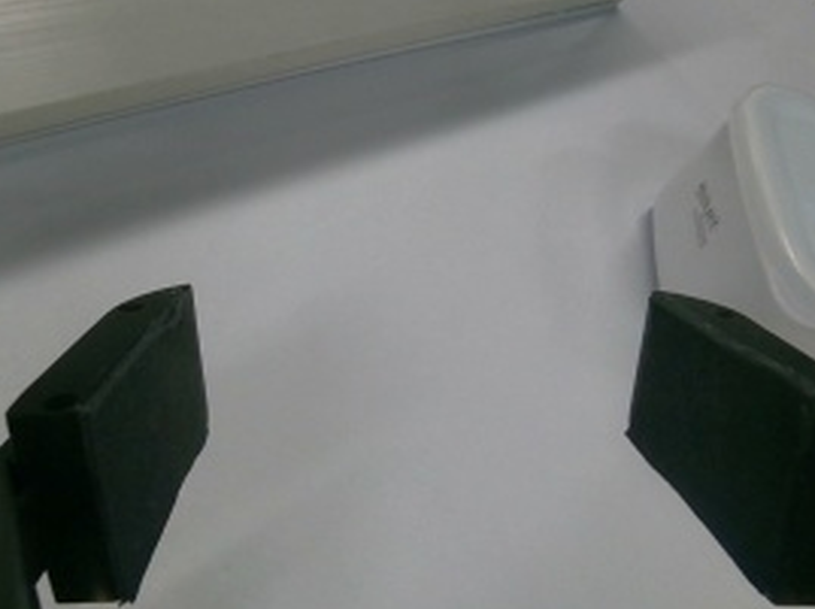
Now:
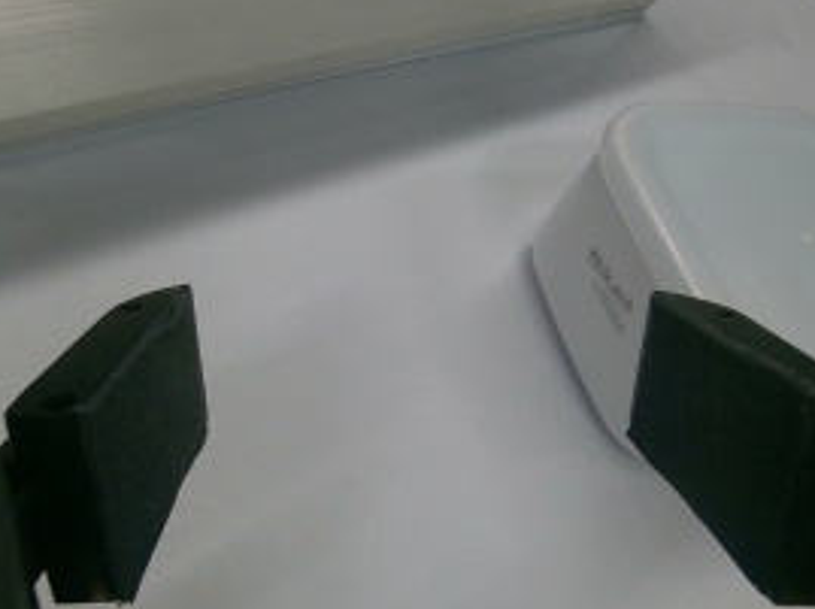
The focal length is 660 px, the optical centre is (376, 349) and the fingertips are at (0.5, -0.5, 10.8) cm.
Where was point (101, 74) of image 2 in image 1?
[64, 74]
